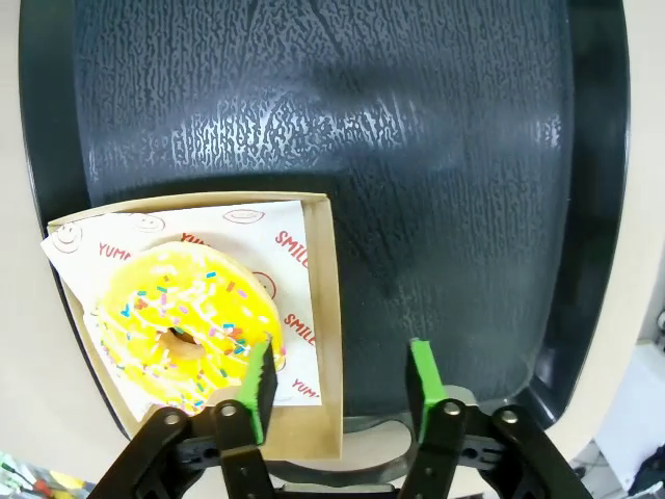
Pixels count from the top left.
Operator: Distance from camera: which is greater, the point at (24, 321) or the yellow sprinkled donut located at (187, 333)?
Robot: The point at (24, 321).
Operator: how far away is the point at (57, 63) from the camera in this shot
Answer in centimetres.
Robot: 13.2cm or so.
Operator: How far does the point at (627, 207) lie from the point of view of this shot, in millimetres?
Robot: I'd estimate 176mm.
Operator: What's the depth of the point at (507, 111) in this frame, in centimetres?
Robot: Estimated at 15.4cm.
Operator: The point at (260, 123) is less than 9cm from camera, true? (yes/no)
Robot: No.
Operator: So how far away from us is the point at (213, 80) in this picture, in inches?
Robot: Roughly 5.8in.
